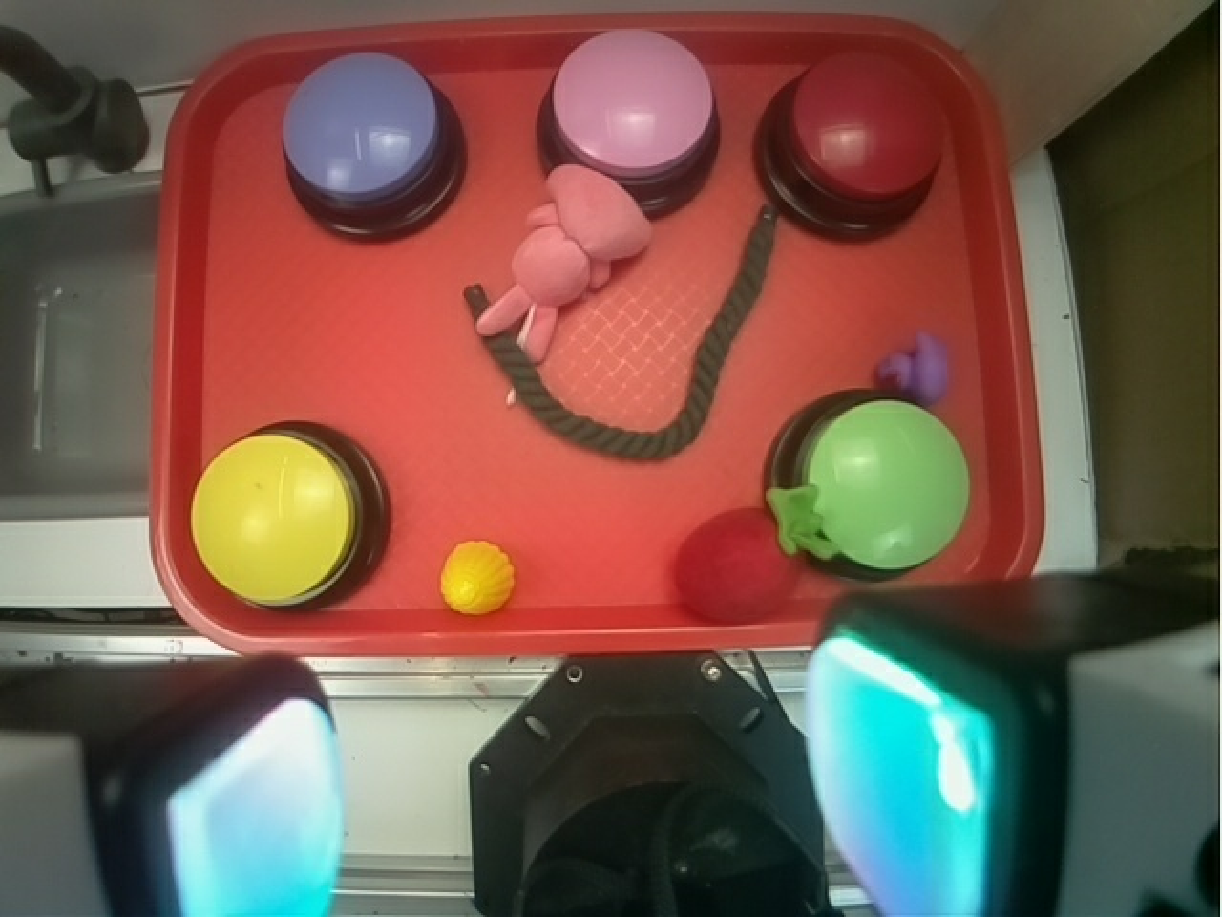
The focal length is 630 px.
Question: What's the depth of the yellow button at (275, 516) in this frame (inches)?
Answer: approximately 10.0 inches

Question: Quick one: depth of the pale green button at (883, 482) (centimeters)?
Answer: approximately 25.5 centimeters

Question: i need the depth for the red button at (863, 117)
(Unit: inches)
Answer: approximately 10.5 inches

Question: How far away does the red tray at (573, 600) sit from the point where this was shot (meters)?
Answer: approximately 0.285 meters

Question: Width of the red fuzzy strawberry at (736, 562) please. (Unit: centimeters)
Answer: approximately 4.7 centimeters

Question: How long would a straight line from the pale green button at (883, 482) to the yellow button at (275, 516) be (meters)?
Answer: approximately 0.249 meters

